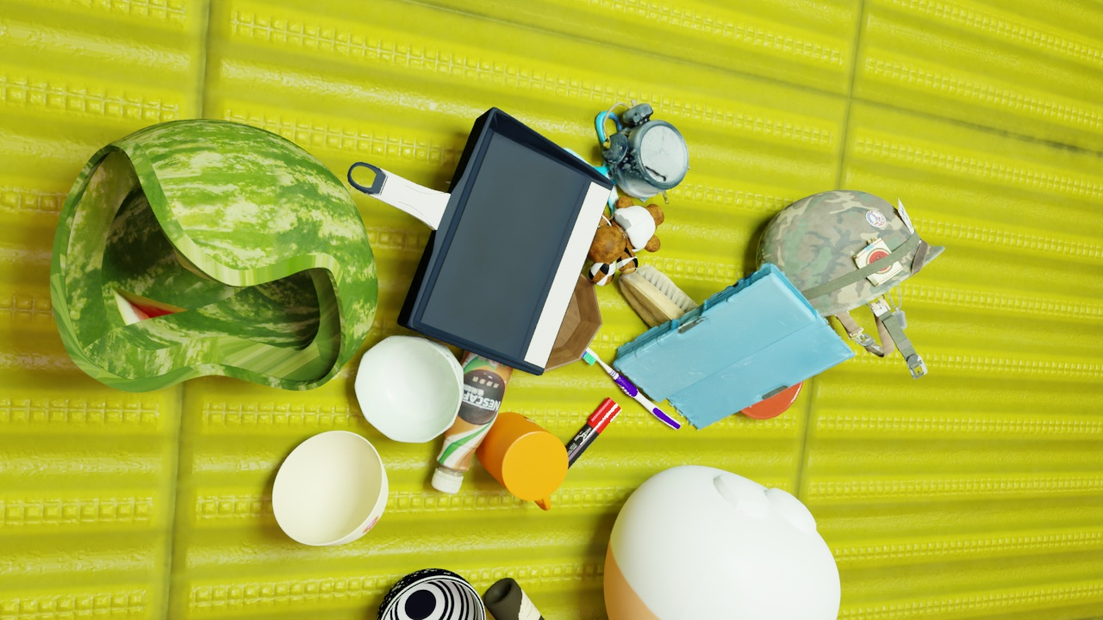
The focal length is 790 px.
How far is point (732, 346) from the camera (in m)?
0.924
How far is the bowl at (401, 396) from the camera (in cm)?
84.8
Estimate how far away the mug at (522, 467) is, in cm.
89.9
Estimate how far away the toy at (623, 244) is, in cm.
92.8
